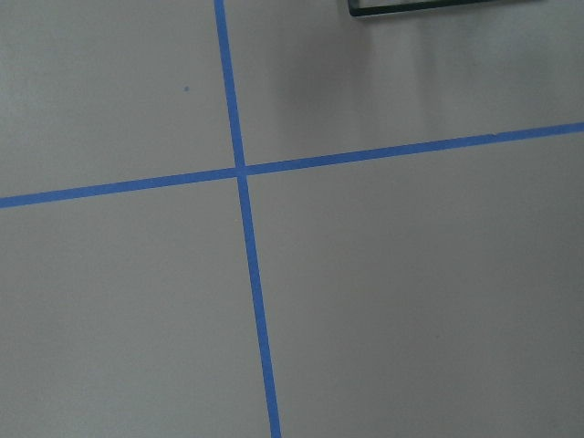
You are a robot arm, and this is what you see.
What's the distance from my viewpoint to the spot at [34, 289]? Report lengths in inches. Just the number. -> 16.5
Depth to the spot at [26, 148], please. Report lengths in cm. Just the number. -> 42.5
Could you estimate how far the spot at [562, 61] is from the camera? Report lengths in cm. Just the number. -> 45.2
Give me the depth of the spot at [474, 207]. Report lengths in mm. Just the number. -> 443
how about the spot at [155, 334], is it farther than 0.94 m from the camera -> no
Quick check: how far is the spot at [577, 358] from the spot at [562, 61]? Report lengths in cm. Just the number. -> 31.6
